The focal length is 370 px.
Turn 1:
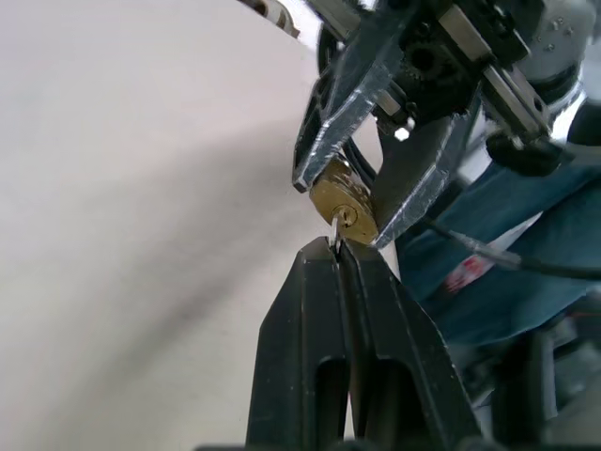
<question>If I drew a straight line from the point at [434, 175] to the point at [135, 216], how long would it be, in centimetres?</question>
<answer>18.7</answer>
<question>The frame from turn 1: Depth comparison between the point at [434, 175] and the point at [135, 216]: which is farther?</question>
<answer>point at [135, 216]</answer>
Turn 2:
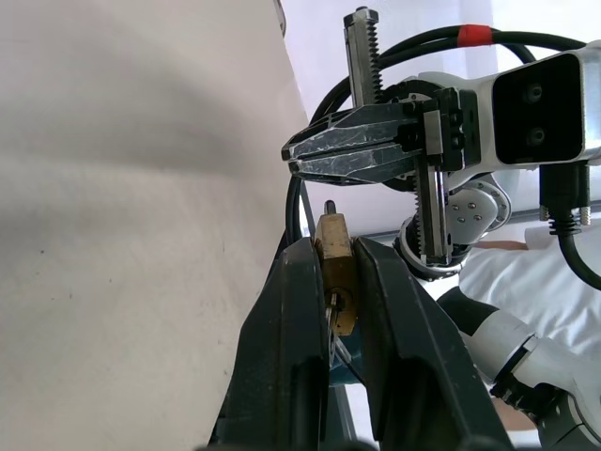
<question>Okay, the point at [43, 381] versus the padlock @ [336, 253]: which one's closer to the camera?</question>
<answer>padlock @ [336, 253]</answer>
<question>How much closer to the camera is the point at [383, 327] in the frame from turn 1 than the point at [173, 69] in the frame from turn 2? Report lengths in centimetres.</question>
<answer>20.7</answer>
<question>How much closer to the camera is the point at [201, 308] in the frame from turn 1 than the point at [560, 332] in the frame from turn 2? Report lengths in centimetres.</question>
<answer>63.1</answer>
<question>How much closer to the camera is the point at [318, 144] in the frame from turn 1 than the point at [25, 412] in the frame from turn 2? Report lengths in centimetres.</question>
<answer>4.4</answer>
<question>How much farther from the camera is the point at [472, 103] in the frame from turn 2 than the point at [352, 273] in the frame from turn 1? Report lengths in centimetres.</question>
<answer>8.7</answer>
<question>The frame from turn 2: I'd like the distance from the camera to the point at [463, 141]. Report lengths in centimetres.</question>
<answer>15.4</answer>
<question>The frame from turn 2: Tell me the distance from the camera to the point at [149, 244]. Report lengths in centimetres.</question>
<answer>22.0</answer>
